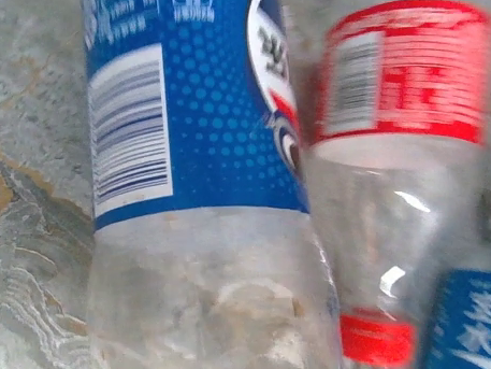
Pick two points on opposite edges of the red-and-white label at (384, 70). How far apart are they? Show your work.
Physical size: about 5.7 cm
Edge pixels: (322, 70), (487, 71)
Apparent size = sqrt((487 - 322)^2 + (71 - 70)^2) = 165 px
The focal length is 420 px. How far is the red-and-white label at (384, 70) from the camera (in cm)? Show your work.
Depth = focal length * physical size / apparent size = 420 * 5.7 / 165 = 14.5 cm
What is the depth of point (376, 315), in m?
0.163
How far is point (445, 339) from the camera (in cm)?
19.6
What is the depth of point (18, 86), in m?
0.144
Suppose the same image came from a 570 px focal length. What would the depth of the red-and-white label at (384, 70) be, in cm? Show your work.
Depth = focal length * physical size / apparent size = 570 * 5.7 / 165 = 19.7 cm
